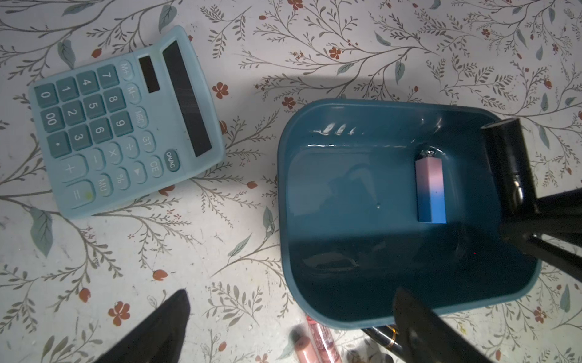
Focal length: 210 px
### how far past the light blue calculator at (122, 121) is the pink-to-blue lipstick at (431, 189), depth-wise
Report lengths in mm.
About 49 millimetres.

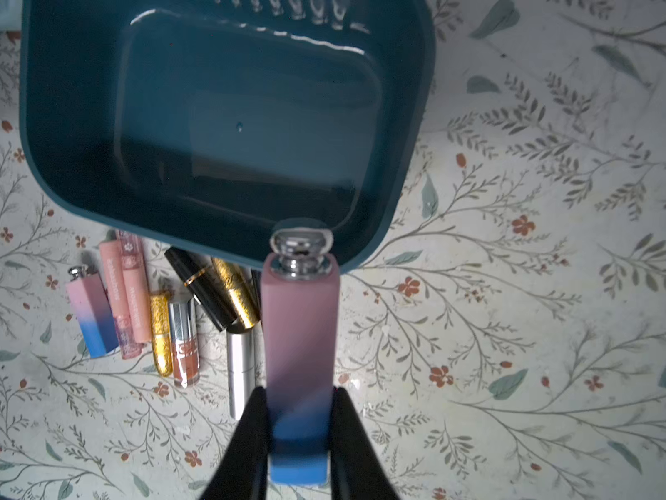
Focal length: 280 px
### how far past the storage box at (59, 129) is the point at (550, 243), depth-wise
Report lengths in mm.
About 54 millimetres.

